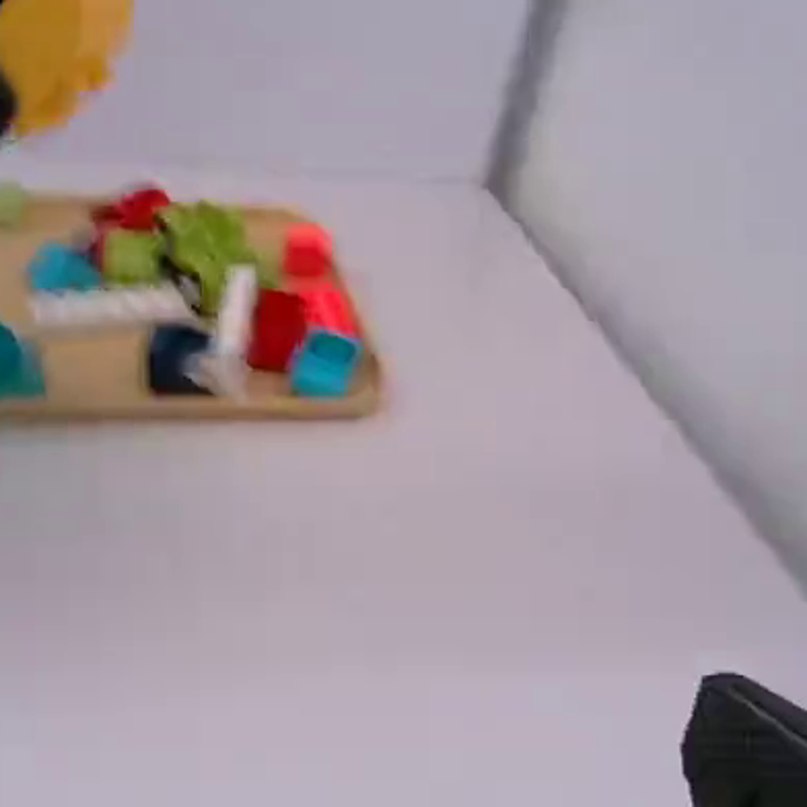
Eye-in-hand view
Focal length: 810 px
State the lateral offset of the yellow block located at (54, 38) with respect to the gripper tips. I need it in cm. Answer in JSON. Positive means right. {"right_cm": -6.3}
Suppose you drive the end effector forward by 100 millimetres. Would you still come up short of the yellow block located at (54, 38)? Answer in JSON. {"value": true}
